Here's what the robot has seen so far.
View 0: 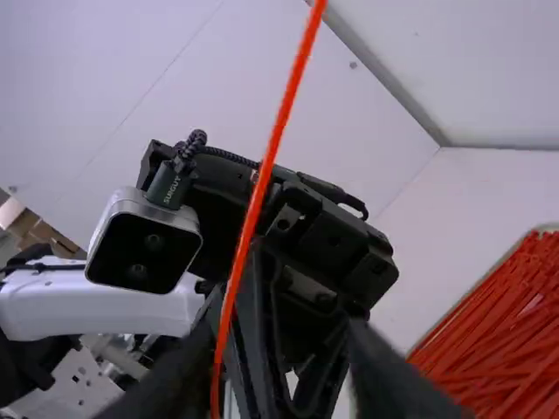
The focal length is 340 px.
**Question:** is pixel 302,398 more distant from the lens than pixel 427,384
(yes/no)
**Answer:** Yes

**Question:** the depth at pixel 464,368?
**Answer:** 40.4 cm

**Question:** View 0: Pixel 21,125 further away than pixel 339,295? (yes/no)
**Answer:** Yes

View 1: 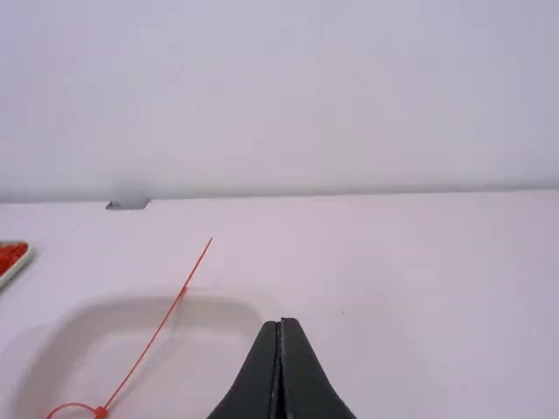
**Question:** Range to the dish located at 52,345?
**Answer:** 28.5 cm

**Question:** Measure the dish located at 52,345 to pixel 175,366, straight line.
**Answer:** 10.3 cm

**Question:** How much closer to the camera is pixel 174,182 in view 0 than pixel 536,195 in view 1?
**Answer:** 42.6 cm

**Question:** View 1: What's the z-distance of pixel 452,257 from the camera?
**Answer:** 43.4 cm

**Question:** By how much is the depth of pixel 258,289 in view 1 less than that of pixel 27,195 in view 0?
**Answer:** 39.4 cm

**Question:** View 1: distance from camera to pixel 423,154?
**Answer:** 57.2 cm

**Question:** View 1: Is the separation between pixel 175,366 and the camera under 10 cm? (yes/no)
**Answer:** No

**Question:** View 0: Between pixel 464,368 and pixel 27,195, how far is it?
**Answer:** 91.9 cm

